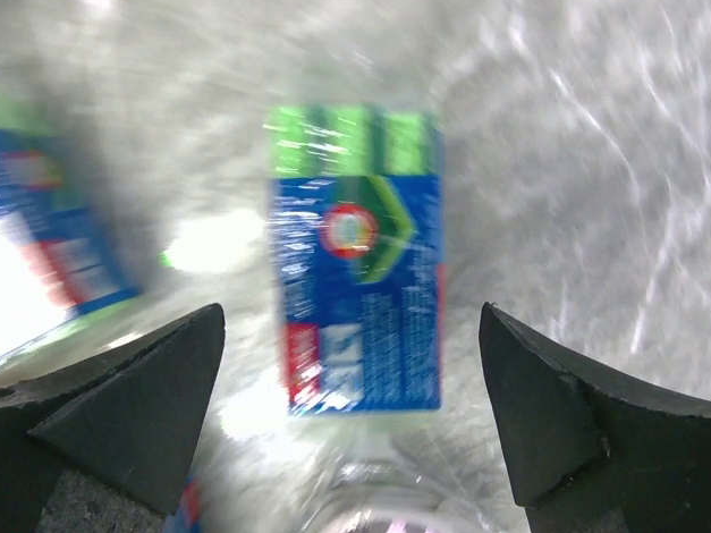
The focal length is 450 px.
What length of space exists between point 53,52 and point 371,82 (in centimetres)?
16.6

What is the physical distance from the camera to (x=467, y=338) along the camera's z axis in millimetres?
246

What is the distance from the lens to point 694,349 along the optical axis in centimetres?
24.5

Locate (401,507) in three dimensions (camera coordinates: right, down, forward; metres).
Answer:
(0.023, 0.117, 0.215)

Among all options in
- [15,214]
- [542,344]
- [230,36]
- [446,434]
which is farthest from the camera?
[446,434]

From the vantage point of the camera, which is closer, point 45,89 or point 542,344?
point 542,344

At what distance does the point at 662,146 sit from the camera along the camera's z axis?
23.4 centimetres

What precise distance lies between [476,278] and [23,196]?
21.6cm

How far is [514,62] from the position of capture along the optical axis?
0.755 ft

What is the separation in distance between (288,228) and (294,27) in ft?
0.41

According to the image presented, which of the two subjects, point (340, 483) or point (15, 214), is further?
point (340, 483)

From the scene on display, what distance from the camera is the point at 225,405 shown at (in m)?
0.25

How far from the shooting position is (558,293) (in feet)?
0.80

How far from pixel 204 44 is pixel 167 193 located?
80mm

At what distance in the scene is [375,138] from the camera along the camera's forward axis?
16.8 cm

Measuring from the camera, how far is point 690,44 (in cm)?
22.8

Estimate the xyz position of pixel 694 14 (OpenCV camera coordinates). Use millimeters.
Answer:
(178, -132, 226)

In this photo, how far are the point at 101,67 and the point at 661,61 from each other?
29.5 cm

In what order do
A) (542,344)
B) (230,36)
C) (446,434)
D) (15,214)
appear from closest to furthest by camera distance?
(542,344), (15,214), (230,36), (446,434)

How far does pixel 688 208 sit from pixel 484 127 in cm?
12.1

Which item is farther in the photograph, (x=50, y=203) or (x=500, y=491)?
(x=500, y=491)

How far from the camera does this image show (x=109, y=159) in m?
0.24

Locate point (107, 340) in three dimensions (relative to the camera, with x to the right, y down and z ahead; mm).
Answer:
(-138, 41, 249)
